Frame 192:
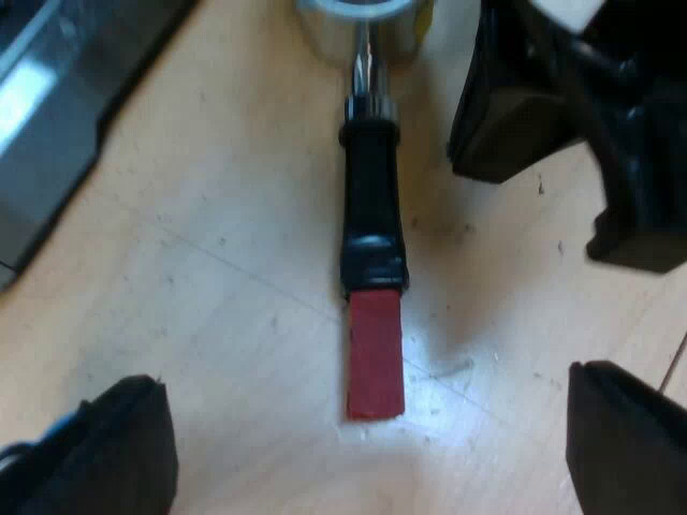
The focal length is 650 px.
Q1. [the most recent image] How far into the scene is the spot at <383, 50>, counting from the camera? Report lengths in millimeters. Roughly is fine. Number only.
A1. 280

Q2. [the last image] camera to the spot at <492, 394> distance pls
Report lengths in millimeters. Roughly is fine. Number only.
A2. 263

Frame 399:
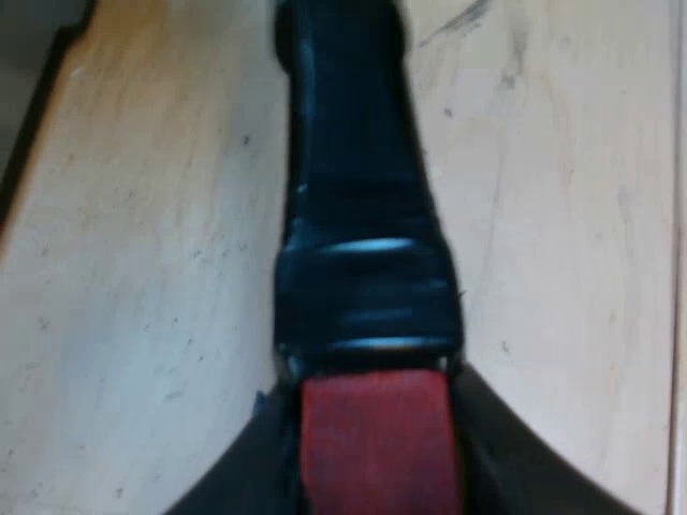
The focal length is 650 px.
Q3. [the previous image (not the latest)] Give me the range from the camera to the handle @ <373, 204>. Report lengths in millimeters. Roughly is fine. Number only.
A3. 258

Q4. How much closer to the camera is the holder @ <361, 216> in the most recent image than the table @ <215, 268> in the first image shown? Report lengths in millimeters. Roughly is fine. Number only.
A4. 154

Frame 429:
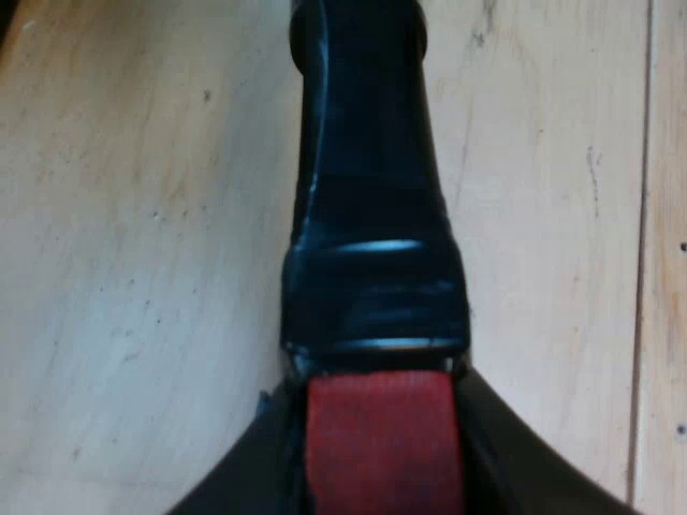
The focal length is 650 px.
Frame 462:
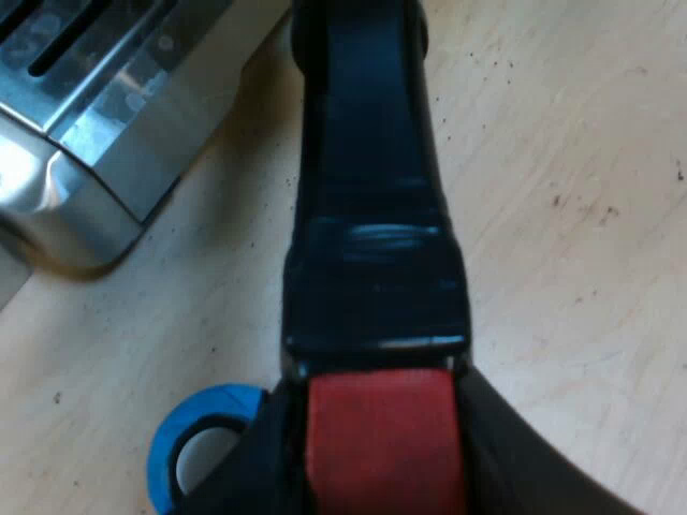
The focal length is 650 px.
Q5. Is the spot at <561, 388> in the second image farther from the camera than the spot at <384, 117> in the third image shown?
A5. yes

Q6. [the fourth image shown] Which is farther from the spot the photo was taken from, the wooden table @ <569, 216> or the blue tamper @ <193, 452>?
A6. wooden table

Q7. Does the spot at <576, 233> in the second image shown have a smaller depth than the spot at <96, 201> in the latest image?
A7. no

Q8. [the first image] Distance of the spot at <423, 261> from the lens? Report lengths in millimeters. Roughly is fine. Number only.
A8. 276

